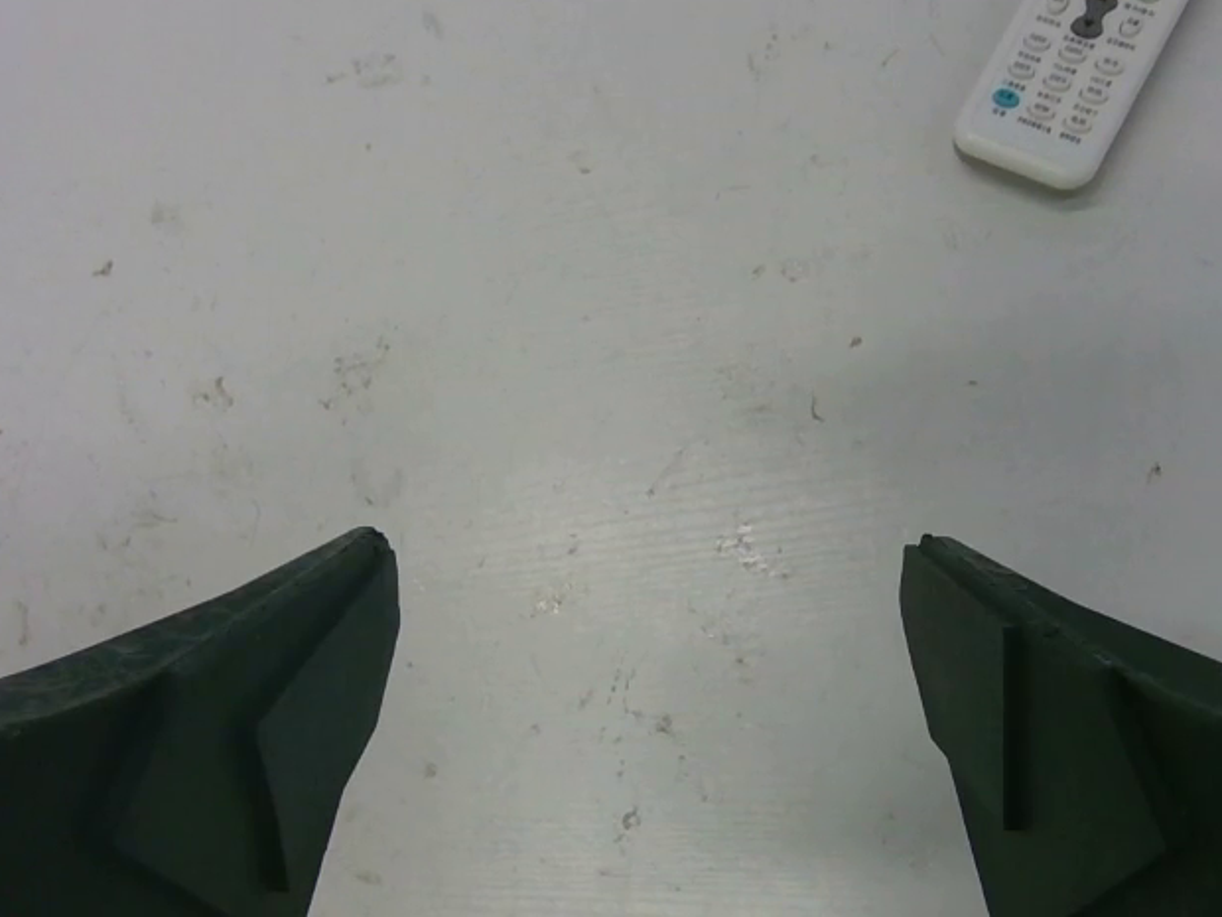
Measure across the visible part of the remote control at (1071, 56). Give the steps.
True span: about 4.8 cm
Opposite edges: (1012, 24), (1137, 91)
Span in pixels = sqrt((1137 - 1012)^2 + (91 - 24)^2) = 142 px
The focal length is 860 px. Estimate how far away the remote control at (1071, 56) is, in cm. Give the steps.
Depth = focal length * true span / span in pixels = 860 * 4.8 / 142 = 29.1 cm
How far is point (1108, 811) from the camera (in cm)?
8.5
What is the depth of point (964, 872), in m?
0.266
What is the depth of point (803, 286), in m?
0.316
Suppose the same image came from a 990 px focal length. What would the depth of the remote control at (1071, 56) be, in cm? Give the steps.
Depth = focal length * true span / span in pixels = 990 * 4.8 / 142 = 33.5 cm
